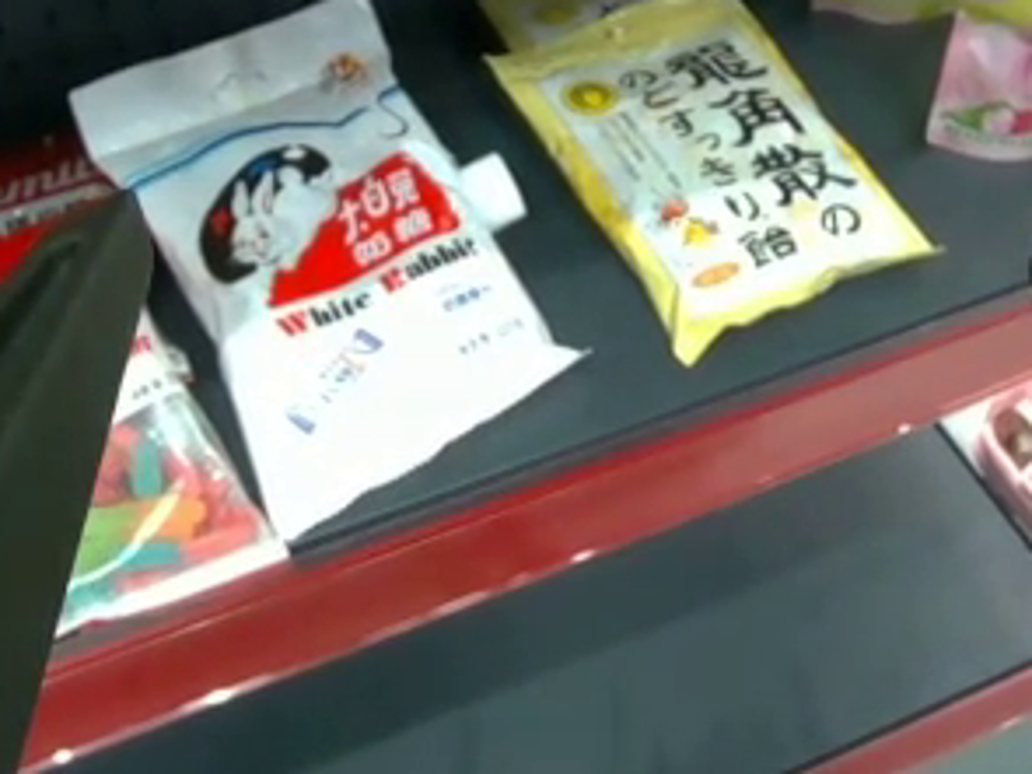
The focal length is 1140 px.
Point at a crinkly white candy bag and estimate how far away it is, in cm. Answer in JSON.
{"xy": [309, 197], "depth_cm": 46.8}
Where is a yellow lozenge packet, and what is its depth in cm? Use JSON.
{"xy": [736, 197], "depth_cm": 49.6}
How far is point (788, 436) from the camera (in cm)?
47.5
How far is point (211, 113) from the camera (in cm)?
49.2
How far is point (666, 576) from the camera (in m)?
0.824
